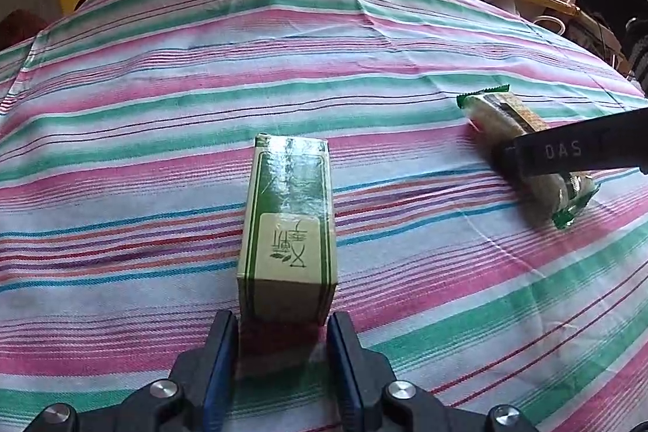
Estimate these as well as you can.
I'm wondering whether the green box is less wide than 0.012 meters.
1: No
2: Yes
1

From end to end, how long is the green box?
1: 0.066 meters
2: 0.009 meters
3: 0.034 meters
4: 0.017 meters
1

